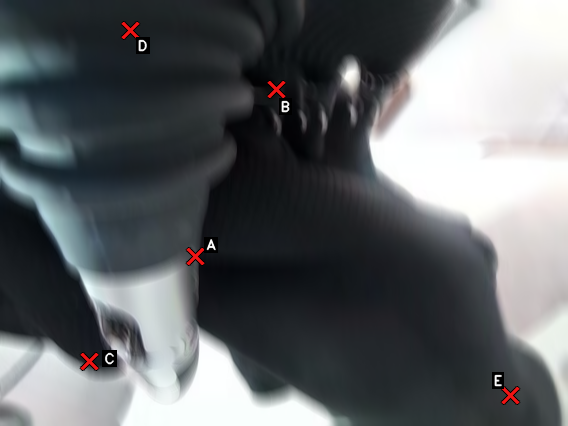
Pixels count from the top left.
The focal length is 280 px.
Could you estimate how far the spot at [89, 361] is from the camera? Roughly 11.1 cm from the viewpoint.
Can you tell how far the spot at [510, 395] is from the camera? Roughly 10.5 cm from the viewpoint.
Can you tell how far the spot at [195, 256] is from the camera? Looks like 7.5 cm.
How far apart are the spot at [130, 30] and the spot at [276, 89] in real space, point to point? My estimate is 7.6 cm.
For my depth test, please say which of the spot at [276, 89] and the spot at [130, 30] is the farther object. The spot at [276, 89].
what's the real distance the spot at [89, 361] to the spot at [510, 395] The distance is about 16.6 cm.
